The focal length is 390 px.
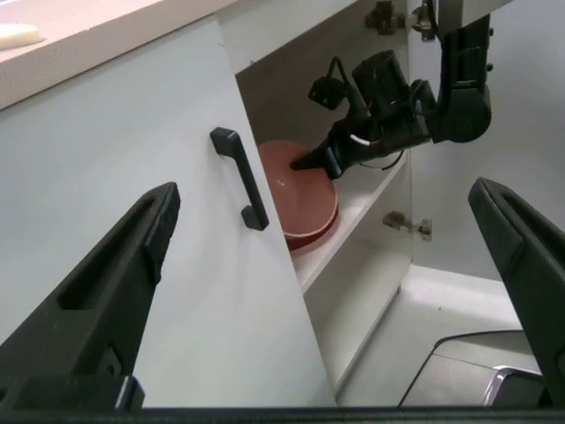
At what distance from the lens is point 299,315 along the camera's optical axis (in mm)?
494

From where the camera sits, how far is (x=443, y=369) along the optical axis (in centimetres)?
59.6

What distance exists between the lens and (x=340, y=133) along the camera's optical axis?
534 mm

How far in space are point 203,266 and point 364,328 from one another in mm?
530

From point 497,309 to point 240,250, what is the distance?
0.763 m

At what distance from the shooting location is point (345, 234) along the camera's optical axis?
1.952 ft

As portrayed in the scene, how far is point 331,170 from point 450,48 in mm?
215

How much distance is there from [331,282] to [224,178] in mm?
582

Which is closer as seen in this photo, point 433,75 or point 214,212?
point 214,212

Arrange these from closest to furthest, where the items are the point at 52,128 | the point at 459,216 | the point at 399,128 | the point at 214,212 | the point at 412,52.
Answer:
the point at 52,128
the point at 214,212
the point at 399,128
the point at 412,52
the point at 459,216

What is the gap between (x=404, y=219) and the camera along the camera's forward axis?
0.826m

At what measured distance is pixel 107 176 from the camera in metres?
0.255

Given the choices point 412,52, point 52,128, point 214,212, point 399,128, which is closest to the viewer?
point 52,128

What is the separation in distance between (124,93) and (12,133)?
0.227 ft

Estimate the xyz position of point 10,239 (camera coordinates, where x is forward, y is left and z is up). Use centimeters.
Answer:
(21.7, 14.9, -1.5)

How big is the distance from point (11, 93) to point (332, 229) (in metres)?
0.460

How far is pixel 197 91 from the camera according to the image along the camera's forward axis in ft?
0.981

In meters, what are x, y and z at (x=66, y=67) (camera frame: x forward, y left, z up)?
(0.214, 0.116, 0.078)

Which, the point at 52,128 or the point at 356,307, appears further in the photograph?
the point at 356,307

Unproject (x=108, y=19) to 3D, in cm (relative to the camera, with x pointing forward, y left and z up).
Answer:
(22.7, 10.0, 11.1)

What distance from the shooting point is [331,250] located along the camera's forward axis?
571 mm

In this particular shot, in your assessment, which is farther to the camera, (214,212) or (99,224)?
(214,212)

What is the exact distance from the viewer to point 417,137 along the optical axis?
1.580ft
